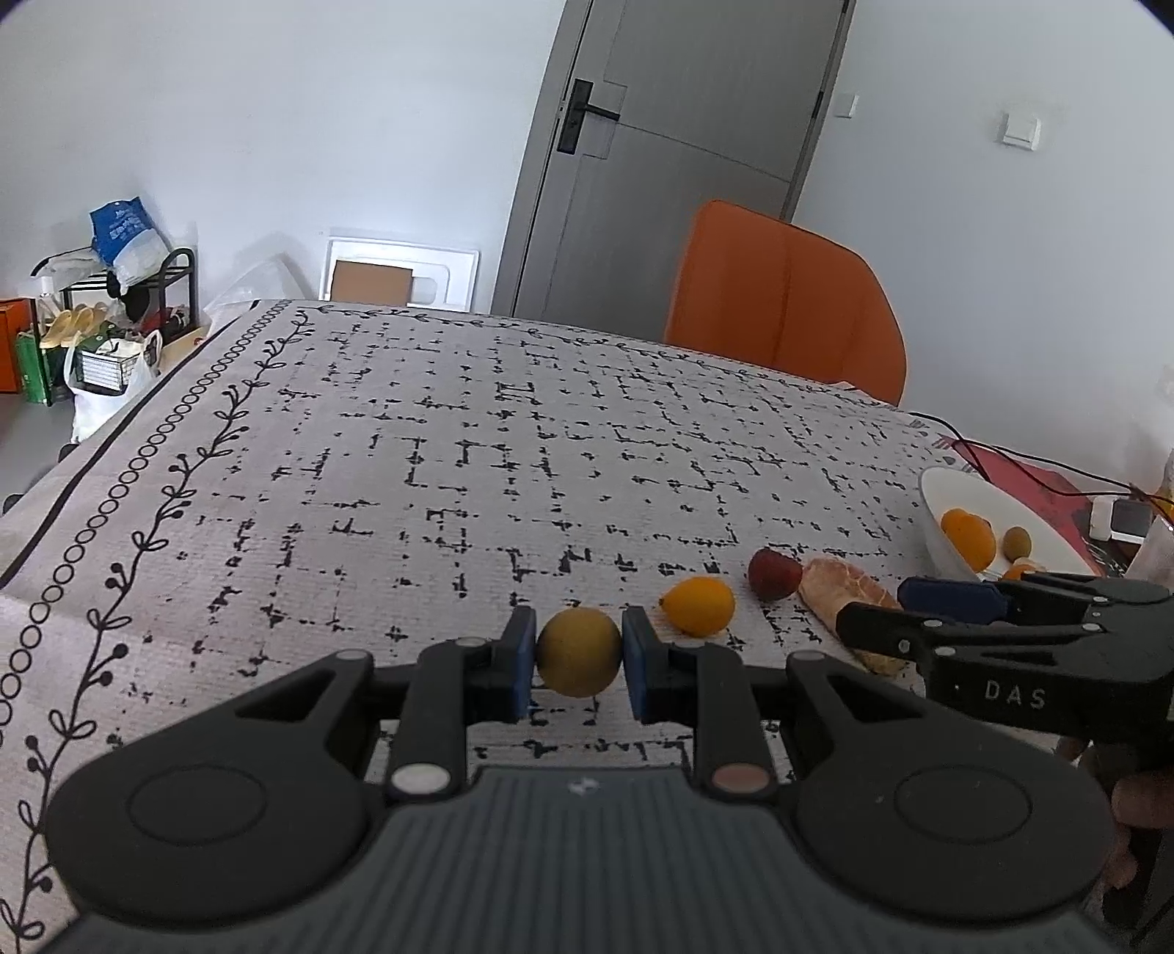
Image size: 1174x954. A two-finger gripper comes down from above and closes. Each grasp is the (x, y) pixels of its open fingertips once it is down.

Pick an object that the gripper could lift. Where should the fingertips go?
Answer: [[638, 596], [751, 617]]

